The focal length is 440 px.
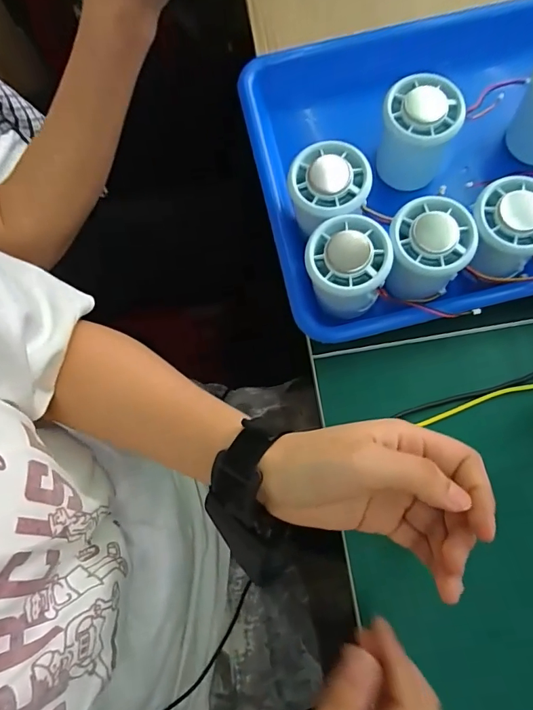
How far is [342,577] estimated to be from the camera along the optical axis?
0.475m

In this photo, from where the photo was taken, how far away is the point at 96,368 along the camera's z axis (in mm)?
315

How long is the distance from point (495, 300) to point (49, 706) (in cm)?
37.0

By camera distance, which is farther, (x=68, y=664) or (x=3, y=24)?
(x=3, y=24)

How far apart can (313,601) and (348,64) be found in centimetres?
51.9

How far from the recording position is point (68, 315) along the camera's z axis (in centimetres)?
32.2

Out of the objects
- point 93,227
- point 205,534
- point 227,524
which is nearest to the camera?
point 227,524

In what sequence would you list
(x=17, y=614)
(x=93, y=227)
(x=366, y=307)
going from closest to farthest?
1. (x=17, y=614)
2. (x=366, y=307)
3. (x=93, y=227)

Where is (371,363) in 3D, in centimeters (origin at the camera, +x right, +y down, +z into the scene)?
(8.3, 0.8, 34.0)

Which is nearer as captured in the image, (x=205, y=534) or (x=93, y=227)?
(x=205, y=534)

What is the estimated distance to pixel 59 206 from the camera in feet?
1.180

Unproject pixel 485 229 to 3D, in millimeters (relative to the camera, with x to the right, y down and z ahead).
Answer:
(144, -81, 292)

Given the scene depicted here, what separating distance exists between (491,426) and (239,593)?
0.307 metres

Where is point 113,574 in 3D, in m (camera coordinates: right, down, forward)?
(-0.106, 0.154, 0.298)

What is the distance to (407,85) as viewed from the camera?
0.328 metres

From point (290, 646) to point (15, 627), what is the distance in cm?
29.4

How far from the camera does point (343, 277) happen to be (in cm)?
29.4

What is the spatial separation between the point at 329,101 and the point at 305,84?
30 mm

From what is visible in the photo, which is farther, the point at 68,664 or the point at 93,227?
the point at 93,227

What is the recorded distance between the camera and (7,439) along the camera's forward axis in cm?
24.6

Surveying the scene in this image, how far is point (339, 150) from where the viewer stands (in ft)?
1.044

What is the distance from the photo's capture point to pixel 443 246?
29.0 cm

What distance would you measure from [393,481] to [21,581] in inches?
8.16
